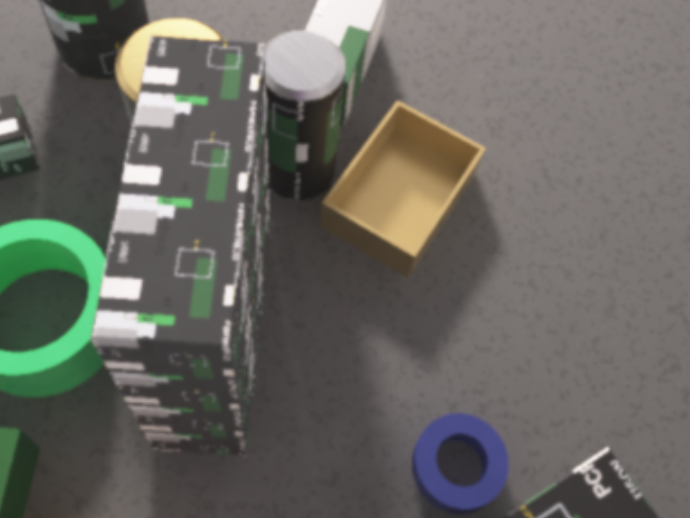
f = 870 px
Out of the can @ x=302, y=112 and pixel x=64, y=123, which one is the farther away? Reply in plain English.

Between the can @ x=302, y=112 and pixel x=64, y=123, the object deeper in the scene is pixel x=64, y=123.

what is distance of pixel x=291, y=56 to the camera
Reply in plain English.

Pixel x=291, y=56 sits 52.3 centimetres from the camera.

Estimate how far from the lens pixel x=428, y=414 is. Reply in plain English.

From the look of it, pixel x=428, y=414 is 57.4 centimetres from the camera.

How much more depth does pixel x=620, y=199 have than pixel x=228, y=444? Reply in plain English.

The front-to-back separation from pixel x=228, y=444 back to pixel x=620, y=199 is 12.0 centimetres.

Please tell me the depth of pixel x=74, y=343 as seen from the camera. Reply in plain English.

Looking through the camera, pixel x=74, y=343 is about 52.8 centimetres away.

